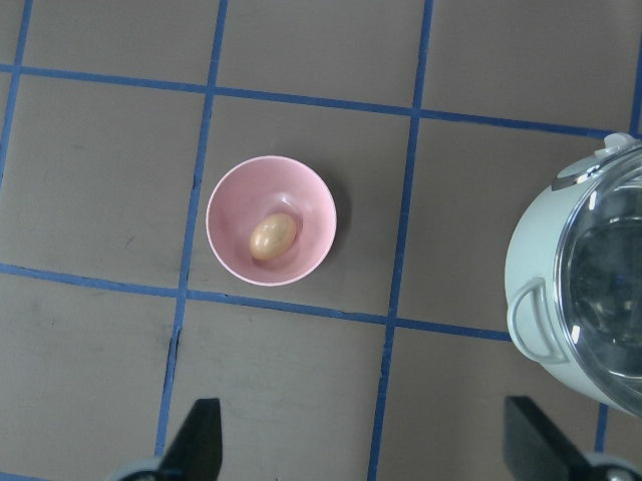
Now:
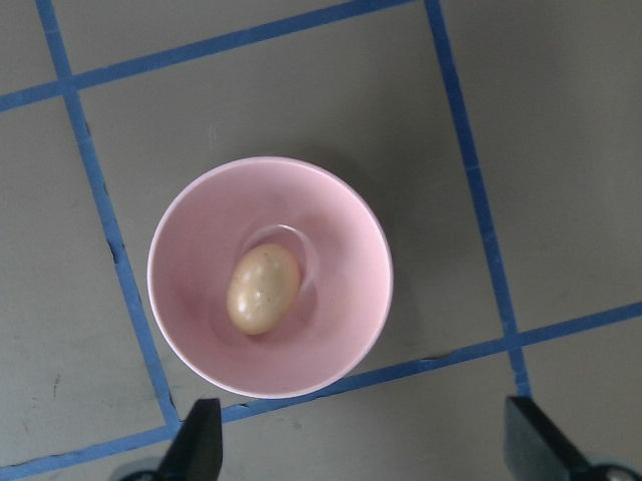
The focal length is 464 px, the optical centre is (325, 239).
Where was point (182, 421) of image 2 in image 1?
[187, 290]
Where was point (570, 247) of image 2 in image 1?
[442, 279]
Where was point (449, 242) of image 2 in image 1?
[376, 249]
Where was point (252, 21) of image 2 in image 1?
[317, 94]
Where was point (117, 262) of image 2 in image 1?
[193, 189]
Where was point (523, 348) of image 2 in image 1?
[395, 327]
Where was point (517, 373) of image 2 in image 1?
[386, 341]
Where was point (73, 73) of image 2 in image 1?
[216, 85]
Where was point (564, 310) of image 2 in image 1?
[427, 314]
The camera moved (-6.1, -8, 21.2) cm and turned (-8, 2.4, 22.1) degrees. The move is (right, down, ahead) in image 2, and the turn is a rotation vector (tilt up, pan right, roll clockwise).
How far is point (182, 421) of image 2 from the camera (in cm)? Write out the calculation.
Match in image 1: (187, 290)
Lens distortion: small
Without the rotation = (187, 290) rotated by (8, -2.4, -22.1) degrees = (185, 279)
Disparity in y = 279 - 421 = -142 px
Pixels from centre = 279 - 239 = 40 px
Depth = (focal length * move down - pixels from centre * move ahead) / disparity = (464 * (-8) - 40 * 21.2) / (-142) = (-3712 - 848) / (-142) = -4560 / (-142) = 32.1 cm
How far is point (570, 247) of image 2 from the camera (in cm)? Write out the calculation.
Match in image 1: (442, 279)
Lens distortion: small
Without the rotation = (442, 279) rotated by (8, -2.4, -22.1) degrees = (416, 173)
Disparity in x = 416 - 570 = -154 px
Pixels from centre = 416 - 325 = 91 px
Depth = (focal length * move right - pixels from centre * move ahead) / disparity = (464 * (-6.1) - 91 * 21.2) / (-154) = (-2830.4 - 1929.2) / (-154) = -4759.6 / (-154) = 30.9 cm
